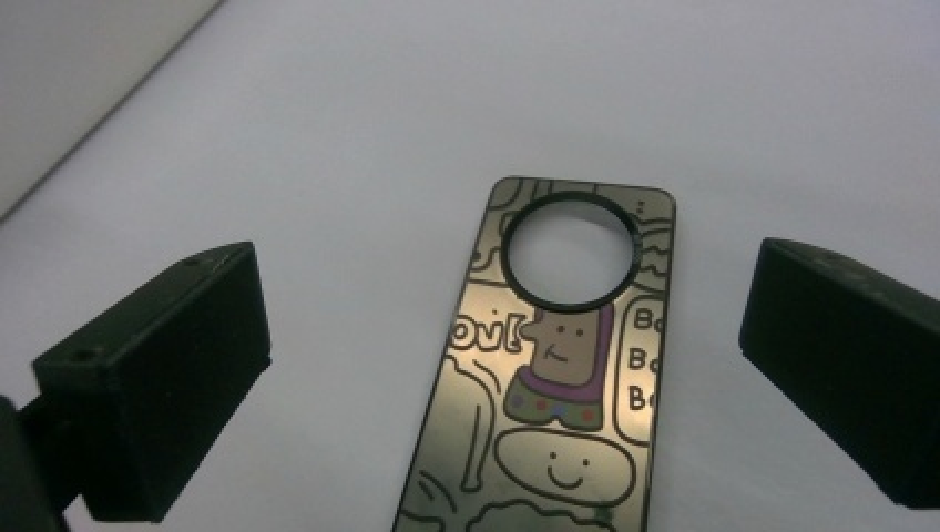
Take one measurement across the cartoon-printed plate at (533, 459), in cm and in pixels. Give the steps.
True size ~ 7.6 cm
Edges: (443, 352), (657, 372)
Apparent size = sqrt((657 - 443)**2 + (372 - 352)**2) = 215 px
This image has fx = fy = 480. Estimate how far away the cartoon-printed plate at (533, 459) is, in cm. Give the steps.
Depth = focal length * true size / apparent size = 480 * 7.6 / 215 = 17.0 cm
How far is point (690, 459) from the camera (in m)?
0.157
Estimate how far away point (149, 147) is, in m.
0.299
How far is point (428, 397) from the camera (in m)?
0.177
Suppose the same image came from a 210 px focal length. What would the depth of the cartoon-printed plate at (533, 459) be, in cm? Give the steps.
Depth = focal length * true size / apparent size = 210 * 7.6 / 215 = 7.4 cm
